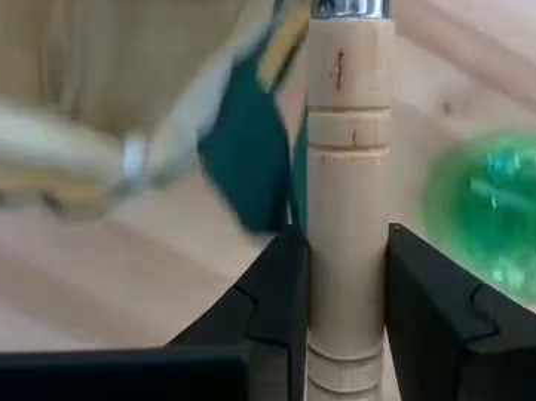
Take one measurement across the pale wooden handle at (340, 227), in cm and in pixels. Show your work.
Physical size: about 1.6 cm
Opposite edges: (308, 227), (386, 229)
Apparent size = sqrt((386 - 308)^2 + (229 - 227)^2) = 78 px
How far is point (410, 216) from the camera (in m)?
0.277
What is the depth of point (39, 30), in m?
0.251
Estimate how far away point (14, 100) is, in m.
0.255
